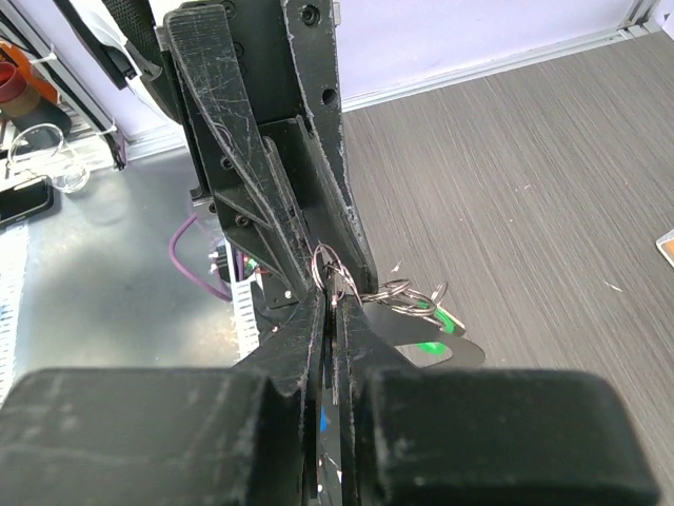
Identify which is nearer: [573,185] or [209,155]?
[209,155]

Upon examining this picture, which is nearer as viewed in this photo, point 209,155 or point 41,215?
point 209,155

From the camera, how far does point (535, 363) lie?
1.702ft

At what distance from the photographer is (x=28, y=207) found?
70.7cm

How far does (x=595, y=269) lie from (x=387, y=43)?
0.492 m

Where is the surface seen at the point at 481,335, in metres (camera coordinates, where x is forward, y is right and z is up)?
(0.541, 0.188, -0.109)

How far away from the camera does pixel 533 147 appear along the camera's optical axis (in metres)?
0.659

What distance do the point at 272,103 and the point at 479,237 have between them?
489 millimetres

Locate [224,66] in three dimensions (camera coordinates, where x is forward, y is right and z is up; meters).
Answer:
(0.155, -0.043, 0.070)

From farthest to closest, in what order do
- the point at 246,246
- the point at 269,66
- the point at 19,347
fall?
1. the point at 19,347
2. the point at 246,246
3. the point at 269,66

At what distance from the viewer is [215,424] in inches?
1.42

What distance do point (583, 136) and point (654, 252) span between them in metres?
0.213

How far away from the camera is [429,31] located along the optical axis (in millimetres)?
709

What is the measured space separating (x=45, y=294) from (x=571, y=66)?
96.1 centimetres

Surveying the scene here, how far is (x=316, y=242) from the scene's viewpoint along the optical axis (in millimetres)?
194

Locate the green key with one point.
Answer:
[442,317]

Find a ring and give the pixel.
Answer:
(329, 266)

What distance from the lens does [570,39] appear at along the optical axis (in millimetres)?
790

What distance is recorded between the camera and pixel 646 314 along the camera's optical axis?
529 millimetres
